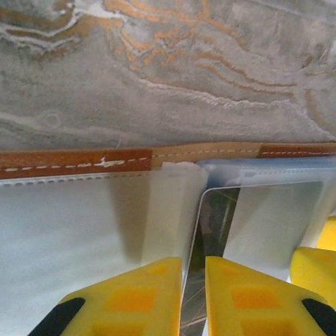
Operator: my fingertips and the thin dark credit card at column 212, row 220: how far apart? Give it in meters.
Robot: 0.019 m
